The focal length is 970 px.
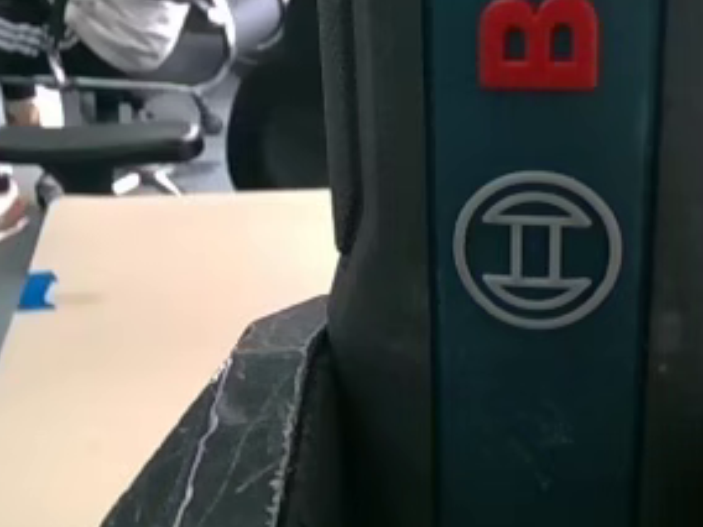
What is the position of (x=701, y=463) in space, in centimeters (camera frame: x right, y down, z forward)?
(2.7, 1.5, 7.2)

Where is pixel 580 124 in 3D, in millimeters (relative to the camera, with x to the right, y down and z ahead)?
(15, -9, 63)

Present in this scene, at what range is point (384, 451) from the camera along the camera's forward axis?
3.05 inches

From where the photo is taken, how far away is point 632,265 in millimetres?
65

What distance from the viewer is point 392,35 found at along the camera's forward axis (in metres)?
0.065

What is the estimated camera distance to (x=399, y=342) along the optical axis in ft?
0.237

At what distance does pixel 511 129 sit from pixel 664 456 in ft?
0.090

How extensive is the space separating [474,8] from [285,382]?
0.102 feet

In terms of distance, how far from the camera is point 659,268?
0.065m

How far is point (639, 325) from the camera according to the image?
0.219 feet

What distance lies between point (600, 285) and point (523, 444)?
0.014m

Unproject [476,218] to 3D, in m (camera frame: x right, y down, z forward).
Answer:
(0.009, -0.003, 0.066)

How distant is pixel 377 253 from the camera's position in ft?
0.233

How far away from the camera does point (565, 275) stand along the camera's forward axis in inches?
2.60

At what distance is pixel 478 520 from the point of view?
0.246 feet
